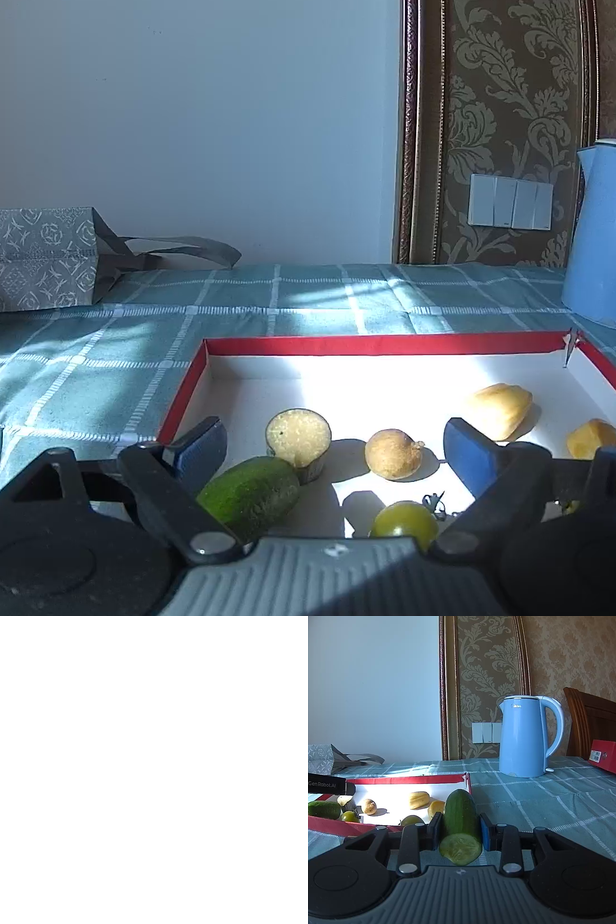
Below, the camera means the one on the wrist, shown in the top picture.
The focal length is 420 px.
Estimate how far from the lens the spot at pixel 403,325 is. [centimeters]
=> I'd say 42.2 cm.
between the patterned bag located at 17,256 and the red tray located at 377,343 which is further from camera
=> That would be the patterned bag.
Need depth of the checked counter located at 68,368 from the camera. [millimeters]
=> I'd say 334 mm.
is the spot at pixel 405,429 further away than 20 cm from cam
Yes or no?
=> yes
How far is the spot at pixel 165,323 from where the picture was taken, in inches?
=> It's about 16.8 in away.
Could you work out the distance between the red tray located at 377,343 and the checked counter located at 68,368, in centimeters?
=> Roughly 27.4 cm.
